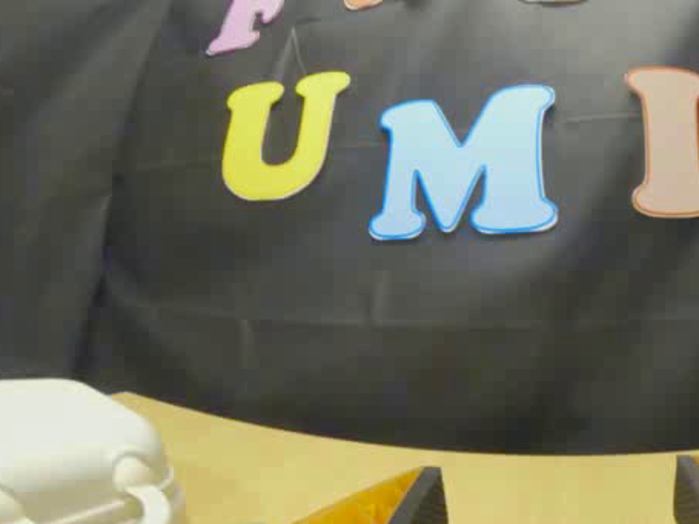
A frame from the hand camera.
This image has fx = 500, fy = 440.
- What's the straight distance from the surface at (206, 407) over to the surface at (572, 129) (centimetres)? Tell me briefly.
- Approximately 126.0 centimetres.
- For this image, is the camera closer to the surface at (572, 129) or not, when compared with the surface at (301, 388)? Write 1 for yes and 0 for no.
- 1
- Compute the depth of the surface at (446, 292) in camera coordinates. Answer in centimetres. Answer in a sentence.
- The depth is 102.9 centimetres.
